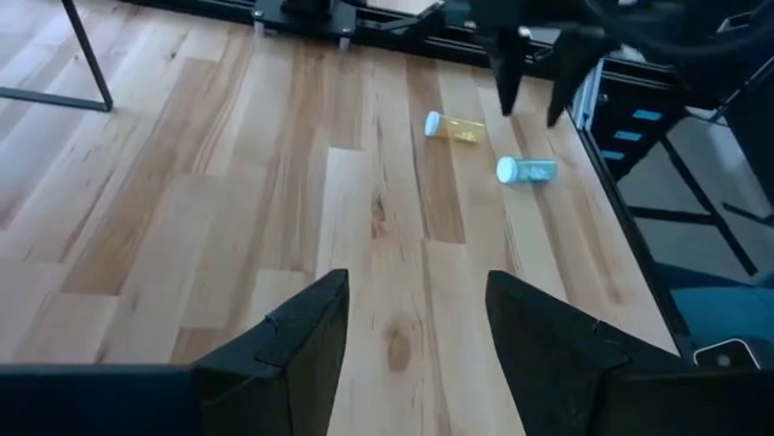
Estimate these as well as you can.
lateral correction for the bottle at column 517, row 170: right
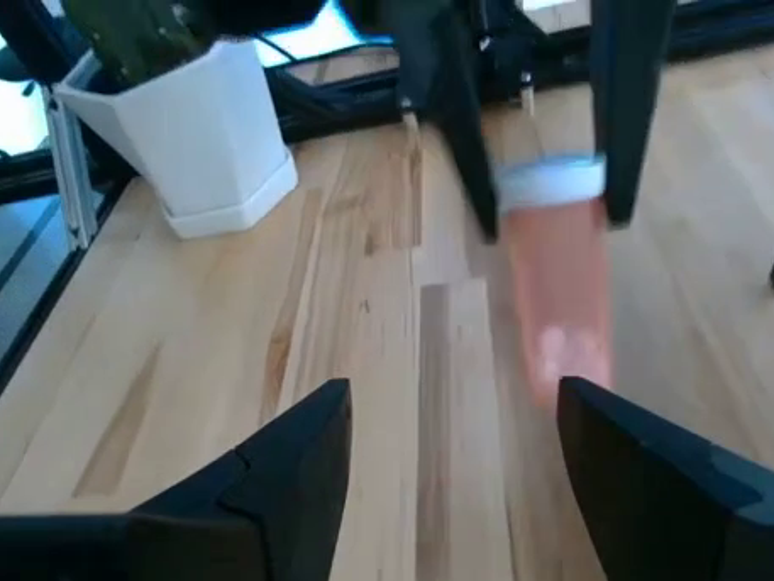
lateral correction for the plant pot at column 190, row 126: left
